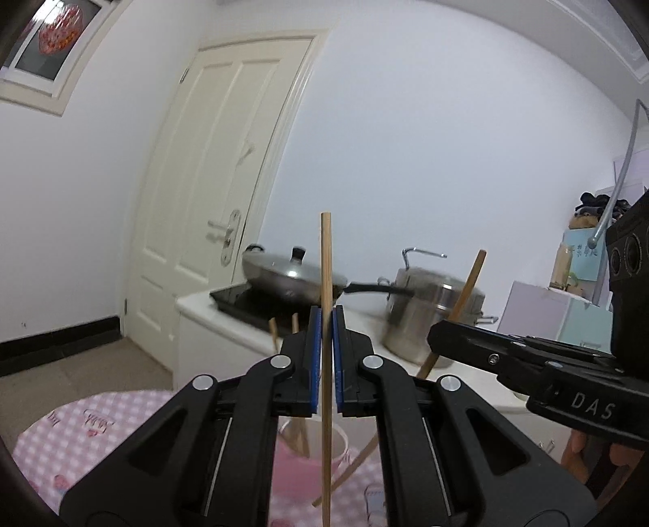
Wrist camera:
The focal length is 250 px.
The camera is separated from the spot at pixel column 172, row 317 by 113.5 cm.
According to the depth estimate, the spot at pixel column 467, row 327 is 10.5 cm from the camera.
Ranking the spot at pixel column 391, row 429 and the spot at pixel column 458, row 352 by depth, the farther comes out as the spot at pixel column 458, row 352.
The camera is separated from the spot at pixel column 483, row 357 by 9.1 cm.
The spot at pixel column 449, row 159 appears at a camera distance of 86.9 cm.
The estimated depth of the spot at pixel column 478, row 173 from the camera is 84.6 cm.
